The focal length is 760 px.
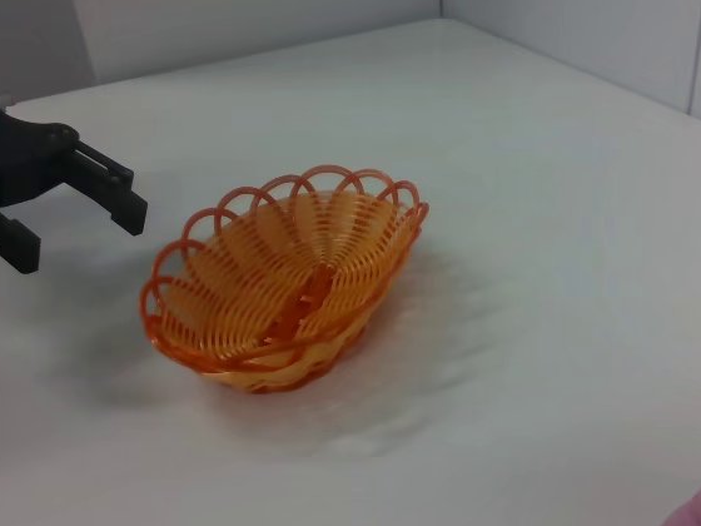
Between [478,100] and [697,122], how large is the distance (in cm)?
16.9

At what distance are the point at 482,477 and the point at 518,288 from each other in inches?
5.17

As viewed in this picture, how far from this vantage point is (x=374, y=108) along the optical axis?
2.108 feet

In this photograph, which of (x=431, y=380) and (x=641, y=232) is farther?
(x=641, y=232)

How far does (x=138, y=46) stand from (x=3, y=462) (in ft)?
1.82

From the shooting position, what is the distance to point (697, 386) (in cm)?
31.9

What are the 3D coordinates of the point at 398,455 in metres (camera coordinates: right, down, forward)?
(0.019, 0.077, 0.302)

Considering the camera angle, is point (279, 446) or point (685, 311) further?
point (685, 311)

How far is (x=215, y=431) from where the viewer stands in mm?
325

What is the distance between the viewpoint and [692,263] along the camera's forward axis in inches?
15.66

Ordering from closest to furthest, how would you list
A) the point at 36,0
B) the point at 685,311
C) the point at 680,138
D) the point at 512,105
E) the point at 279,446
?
1. the point at 279,446
2. the point at 685,311
3. the point at 680,138
4. the point at 512,105
5. the point at 36,0

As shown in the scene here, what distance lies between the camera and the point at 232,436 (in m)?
0.32

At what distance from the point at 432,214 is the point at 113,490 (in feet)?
0.83

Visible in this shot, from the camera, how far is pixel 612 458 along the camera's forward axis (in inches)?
11.38

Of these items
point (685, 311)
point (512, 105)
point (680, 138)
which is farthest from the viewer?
point (512, 105)

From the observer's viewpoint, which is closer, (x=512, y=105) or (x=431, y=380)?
(x=431, y=380)

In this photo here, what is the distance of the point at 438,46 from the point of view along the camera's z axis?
0.77 metres

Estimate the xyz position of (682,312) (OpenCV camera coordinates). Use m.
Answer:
(0.159, 0.024, 0.363)

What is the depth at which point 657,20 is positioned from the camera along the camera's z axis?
0.57 metres

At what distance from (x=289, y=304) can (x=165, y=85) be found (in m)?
0.45

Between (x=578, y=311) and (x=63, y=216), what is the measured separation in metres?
0.35

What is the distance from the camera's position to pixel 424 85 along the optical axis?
680mm

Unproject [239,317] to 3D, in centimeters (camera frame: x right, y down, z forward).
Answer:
(-5.3, 2.6, 36.6)
